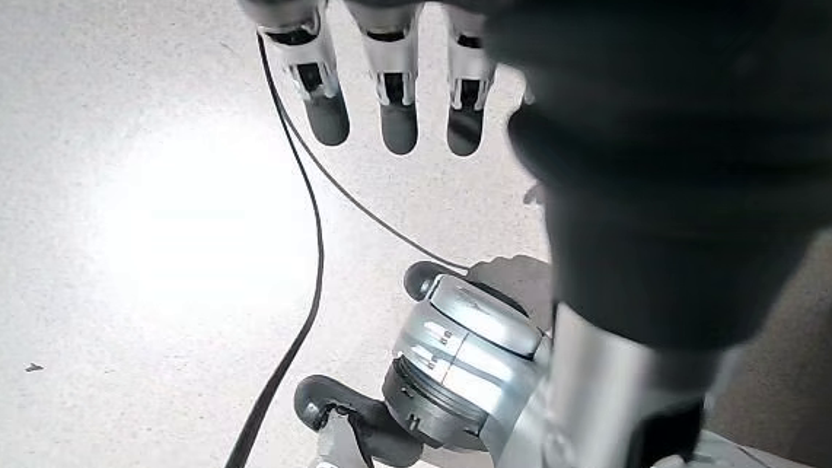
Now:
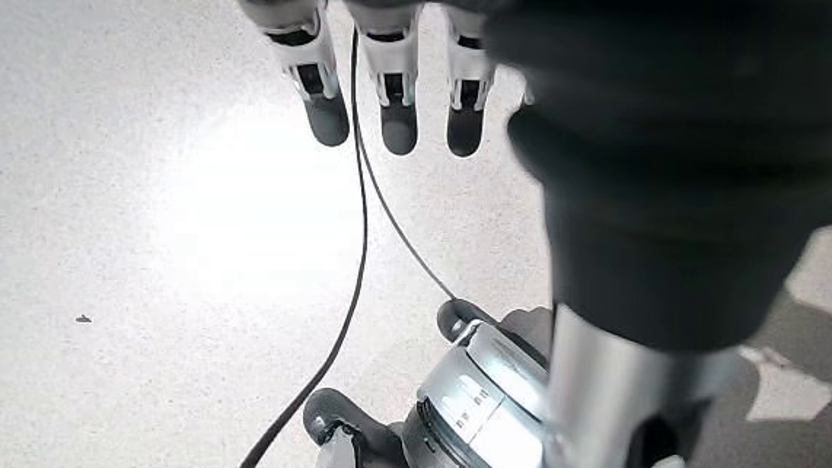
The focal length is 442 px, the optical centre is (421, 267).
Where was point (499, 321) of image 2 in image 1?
[463, 273]
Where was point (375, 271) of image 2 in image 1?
[334, 253]
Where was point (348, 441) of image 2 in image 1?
[345, 420]
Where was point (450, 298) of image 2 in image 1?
[414, 261]
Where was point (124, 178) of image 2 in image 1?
[41, 211]
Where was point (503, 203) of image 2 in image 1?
[442, 159]
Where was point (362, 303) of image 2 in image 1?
[327, 288]
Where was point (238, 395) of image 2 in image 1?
[220, 407]
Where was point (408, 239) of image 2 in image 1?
[358, 214]
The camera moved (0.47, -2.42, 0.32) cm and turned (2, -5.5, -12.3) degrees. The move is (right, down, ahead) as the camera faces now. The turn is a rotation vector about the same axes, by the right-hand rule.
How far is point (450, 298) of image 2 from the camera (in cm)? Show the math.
Match in image 1: (414, 261)
Lens distortion: small
Without the rotation = (414, 261) rotated by (-2, 5.5, 12.3) degrees = (456, 280)
Parallax in y = 280 - 298 = -18 px
Pixels from centre = 280 - 267 = 13 px
Depth = (focal length * move down - pixels from centre * move ahead) / parallax = (442 * (-2.42) - 13 * 0.32) / (-18) = (-1069.64 - 4.16) / (-18) = -1073.8 / (-18) = 59.7 cm
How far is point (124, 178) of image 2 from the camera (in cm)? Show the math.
Match in image 1: (41, 211)
Lens distortion: too large to triangulate
Depth ~ 59.9 cm
